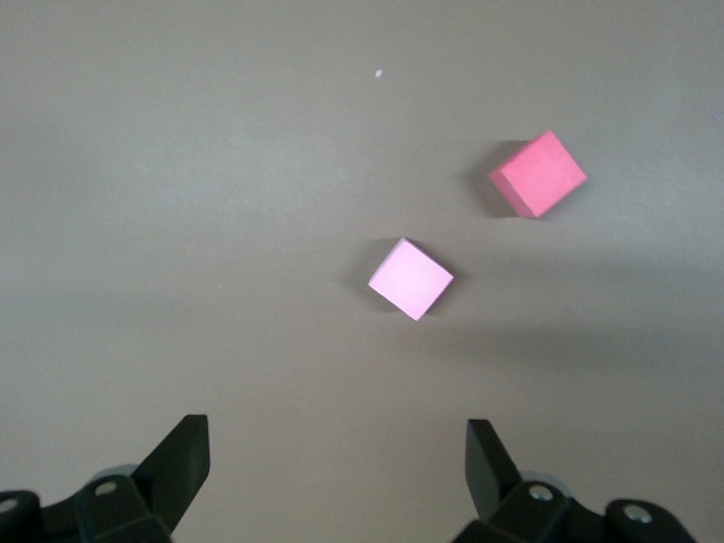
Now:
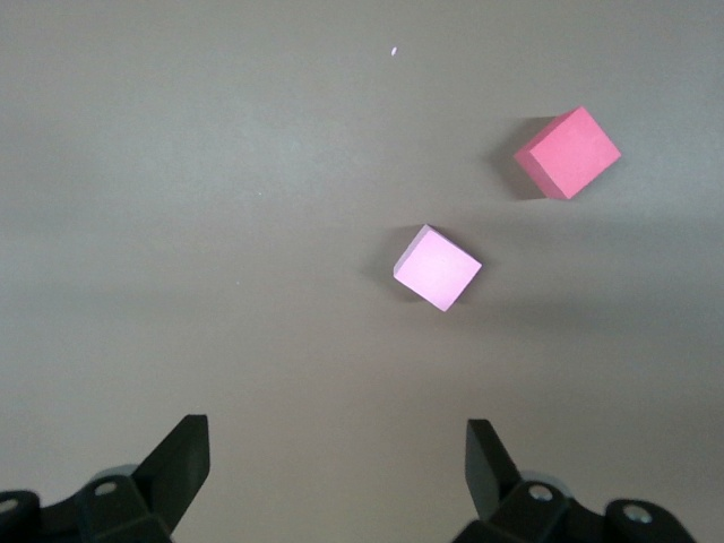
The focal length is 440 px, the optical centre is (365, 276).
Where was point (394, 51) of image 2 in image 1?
[379, 73]
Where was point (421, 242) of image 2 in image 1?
[396, 253]
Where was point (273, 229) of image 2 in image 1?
[257, 235]
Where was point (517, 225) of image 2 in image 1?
[490, 242]
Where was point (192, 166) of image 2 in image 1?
[183, 172]
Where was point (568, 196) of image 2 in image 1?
[537, 215]
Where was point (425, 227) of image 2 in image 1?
[402, 240]
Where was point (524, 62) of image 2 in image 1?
[500, 89]
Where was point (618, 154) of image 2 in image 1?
[584, 177]
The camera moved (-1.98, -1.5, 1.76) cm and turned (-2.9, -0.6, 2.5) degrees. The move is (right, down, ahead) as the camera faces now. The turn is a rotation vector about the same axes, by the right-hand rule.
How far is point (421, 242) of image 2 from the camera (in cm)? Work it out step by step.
In image 1: (396, 253)
Lens distortion: small
With the camera's turn undone = (396, 253) rotated by (2.9, 0.6, -2.5) degrees = (399, 229)
Shift in x = 399 − 421 = -22 px
Pixels from centre = 399 − 365 = 34 px
Depth = (focal length × move right − pixels from centre × move ahead) / shift = (440 × (-1.98) − 34 × 1.76) / (-22) = (-871.2 − 59.84) / (-22) = -931.04 / (-22) = 42.3 cm
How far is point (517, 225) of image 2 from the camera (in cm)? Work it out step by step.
In image 1: (490, 242)
Lens distortion: small
With the camera's turn undone = (490, 242) rotated by (2.9, 0.6, -2.5) degrees = (494, 214)
Shift in x = 494 − 517 = -23 px
Pixels from centre = 494 − 365 = 129 px
Depth = (focal length × move right − pixels from centre × move ahead) / shift = (440 × (-1.98) − 129 × 1.76) / (-23) = (-871.2 − 227.04) / (-23) = -1098.24 / (-23) = 47.7 cm
